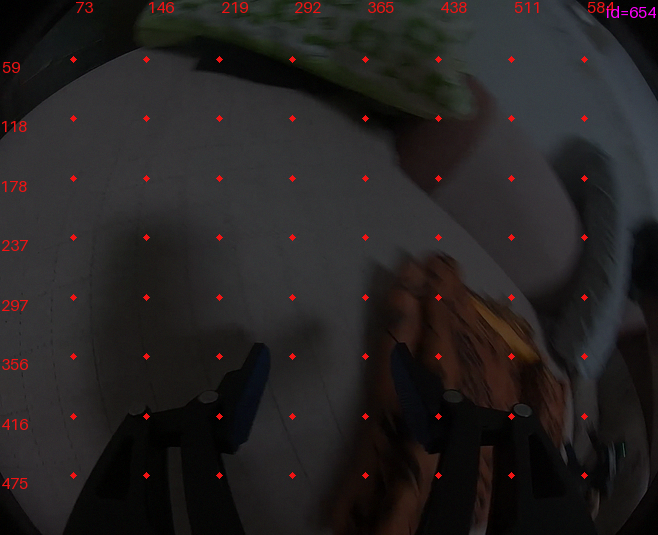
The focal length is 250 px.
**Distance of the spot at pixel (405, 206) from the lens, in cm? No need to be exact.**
~28 cm.

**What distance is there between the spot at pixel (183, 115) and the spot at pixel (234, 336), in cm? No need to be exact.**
~22 cm.

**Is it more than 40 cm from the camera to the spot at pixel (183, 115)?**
No.

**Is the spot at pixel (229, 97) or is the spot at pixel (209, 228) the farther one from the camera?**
The spot at pixel (229, 97).

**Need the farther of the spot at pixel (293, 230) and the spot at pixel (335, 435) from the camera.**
The spot at pixel (293, 230).

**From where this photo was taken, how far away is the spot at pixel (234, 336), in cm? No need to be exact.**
~13 cm.

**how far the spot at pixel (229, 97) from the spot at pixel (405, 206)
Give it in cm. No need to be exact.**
~24 cm.

